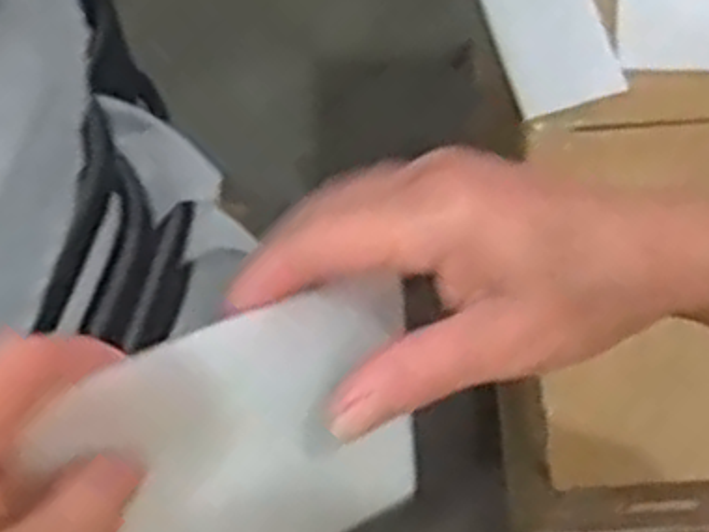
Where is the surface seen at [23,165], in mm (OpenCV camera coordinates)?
(-169, -51, 639)

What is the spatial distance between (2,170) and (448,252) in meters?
0.375

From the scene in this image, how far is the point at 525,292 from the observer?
1.063ft

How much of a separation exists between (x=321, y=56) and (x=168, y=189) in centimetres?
85.2

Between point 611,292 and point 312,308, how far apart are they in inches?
3.56

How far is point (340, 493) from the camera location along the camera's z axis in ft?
1.237

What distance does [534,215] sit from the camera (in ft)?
1.050

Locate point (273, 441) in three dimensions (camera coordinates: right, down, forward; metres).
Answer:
(-0.023, 0.052, 0.356)

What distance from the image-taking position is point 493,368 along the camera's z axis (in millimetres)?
333

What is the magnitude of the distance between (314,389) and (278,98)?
1.383 m

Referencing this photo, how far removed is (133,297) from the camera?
825 millimetres

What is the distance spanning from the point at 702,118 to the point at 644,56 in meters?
0.068

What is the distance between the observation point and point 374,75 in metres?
1.680

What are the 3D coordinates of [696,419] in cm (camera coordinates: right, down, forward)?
(22.2, 9.9, 75.9)

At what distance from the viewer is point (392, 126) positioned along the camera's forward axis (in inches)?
66.68

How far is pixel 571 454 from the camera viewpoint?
0.789 metres

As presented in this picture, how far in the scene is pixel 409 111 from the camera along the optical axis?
168.5cm
